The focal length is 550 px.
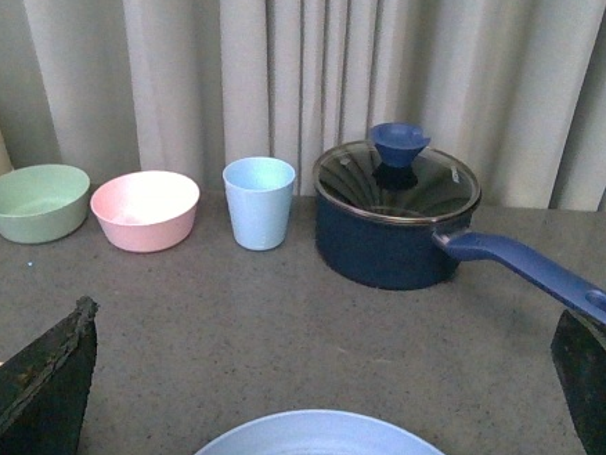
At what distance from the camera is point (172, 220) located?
57.4 centimetres

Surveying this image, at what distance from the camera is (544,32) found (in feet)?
1.965

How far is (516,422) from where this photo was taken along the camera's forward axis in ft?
1.399

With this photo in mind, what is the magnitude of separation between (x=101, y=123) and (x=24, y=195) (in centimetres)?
12.9

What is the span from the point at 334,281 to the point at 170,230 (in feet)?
0.591

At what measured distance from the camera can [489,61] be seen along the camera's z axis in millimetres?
615

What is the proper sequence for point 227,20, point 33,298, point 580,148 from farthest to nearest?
point 580,148 > point 227,20 > point 33,298

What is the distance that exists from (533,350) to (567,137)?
0.309m

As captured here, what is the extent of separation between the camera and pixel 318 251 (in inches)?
23.71

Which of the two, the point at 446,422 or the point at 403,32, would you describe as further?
the point at 403,32

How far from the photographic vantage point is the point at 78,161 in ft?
2.271

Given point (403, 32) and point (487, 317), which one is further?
point (403, 32)

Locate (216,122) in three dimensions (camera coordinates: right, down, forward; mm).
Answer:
(-108, -131, 677)

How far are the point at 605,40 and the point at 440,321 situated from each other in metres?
0.357

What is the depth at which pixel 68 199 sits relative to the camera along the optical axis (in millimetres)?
660

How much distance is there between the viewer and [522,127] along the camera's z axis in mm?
664

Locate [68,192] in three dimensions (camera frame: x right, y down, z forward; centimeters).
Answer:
(-28.8, -4.2, 66.1)

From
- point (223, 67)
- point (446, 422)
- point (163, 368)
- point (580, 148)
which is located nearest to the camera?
point (446, 422)

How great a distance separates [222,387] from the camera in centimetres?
44.0

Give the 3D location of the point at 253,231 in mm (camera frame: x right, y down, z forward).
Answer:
(-53, 4, 586)

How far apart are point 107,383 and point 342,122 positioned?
1.248ft

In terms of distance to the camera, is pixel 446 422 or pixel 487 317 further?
pixel 487 317

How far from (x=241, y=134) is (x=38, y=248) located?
0.855 ft
